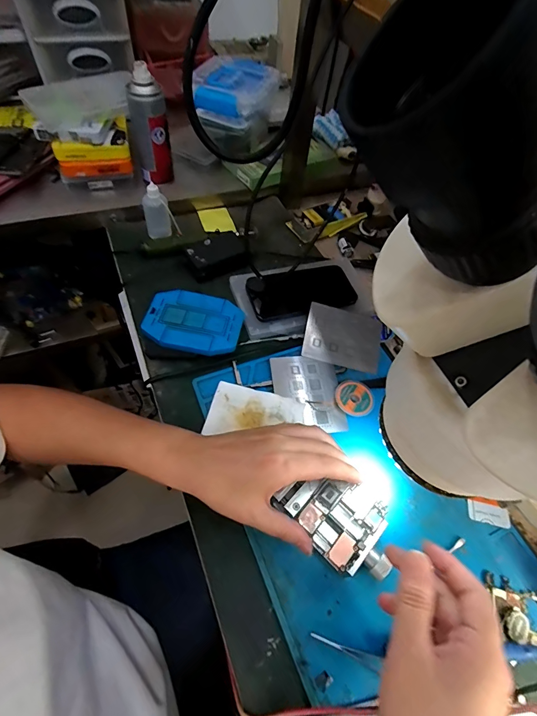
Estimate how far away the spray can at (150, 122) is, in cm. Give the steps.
Opposite edges: (141, 60), (156, 185)
Real span: about 19.0 cm
Span in the image = sqrt((156 - 141)^2 + (185 - 60)^2) = 126 px
Focal length: about 350 px
Distance = focal length * real span / span in the image = 350 * 19.0 / 126 = 52.8 cm
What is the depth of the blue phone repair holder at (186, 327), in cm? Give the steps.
Opposite edges: (146, 311), (240, 332)
Real span: about 12.4 cm
Span in the image = sqrt((240 - 146)^2 + (332 - 311)^2) = 96 px
Distance = focal length * real span / span in the image = 350 * 12.4 / 96 = 45.2 cm
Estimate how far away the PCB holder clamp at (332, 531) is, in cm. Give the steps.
Opposite edges: (295, 483), (386, 577)
Real span: about 11.6 cm
Span in the image = sqrt((386 - 295)^2 + (577 - 483)^2) = 131 px
Distance = focal length * real span / span in the image = 350 * 11.6 / 131 = 31.0 cm
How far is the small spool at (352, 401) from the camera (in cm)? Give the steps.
Opposite edges: (335, 398), (373, 398)
Real span: about 4.5 cm
Span in the image = 373 - 335 = 38 px
Distance = focal length * real span / span in the image = 350 * 4.5 / 38 = 41.4 cm
